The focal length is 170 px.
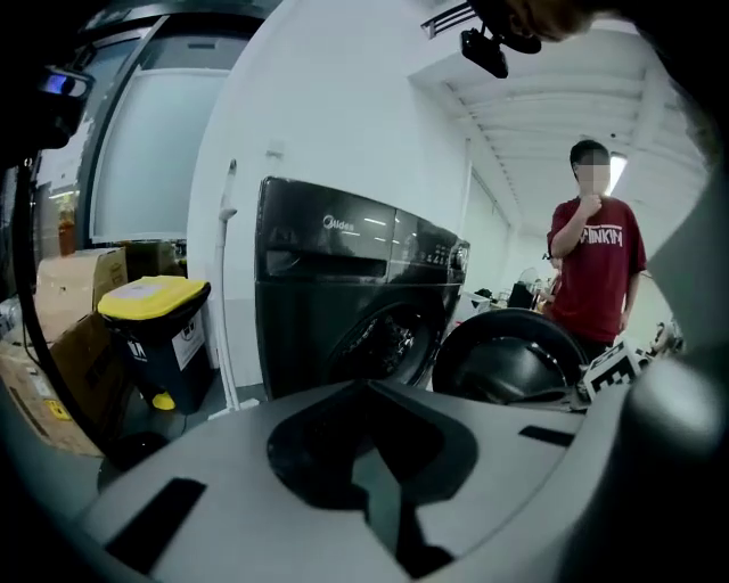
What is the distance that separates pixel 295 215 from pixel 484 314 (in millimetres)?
499

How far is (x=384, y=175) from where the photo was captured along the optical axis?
1069 mm

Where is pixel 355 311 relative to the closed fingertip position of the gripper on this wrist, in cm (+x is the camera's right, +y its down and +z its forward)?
(-2.0, -2.3, 17.8)

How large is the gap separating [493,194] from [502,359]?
12.095ft

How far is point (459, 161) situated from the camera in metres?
1.520

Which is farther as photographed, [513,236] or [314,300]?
[513,236]

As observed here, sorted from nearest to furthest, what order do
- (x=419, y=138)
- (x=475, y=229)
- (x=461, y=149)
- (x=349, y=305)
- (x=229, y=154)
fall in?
(x=349, y=305) < (x=229, y=154) < (x=419, y=138) < (x=461, y=149) < (x=475, y=229)

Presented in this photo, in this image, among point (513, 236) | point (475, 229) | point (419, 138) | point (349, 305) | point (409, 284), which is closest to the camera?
point (349, 305)

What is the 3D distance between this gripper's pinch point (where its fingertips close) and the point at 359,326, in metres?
0.212

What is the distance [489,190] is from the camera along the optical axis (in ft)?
8.034

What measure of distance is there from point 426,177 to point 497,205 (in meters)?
2.856

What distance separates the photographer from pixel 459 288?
1.667ft

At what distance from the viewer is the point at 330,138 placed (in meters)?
0.792

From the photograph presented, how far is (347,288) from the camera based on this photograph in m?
0.265

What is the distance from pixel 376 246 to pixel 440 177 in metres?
1.702

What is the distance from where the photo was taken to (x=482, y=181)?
222.9 cm

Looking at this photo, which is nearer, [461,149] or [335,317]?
[335,317]

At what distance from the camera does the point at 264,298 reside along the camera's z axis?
0.208m

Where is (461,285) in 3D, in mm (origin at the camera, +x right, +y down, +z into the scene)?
(320, -26, 512)

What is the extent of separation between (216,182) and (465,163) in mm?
2402

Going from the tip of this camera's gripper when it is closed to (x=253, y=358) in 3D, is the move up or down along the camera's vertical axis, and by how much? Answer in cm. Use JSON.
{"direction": "down", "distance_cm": 26.7}

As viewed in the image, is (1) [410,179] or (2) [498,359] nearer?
(2) [498,359]

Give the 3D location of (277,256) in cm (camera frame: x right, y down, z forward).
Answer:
(-10.8, -4.6, 20.2)

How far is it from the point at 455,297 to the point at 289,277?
1.597 ft

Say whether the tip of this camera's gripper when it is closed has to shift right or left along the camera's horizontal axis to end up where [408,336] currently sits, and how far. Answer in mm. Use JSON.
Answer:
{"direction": "right", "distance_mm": 124}

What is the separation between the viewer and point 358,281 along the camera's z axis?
0.889 feet

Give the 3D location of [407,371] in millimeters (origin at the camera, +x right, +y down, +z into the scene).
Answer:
(154, 272, 557)
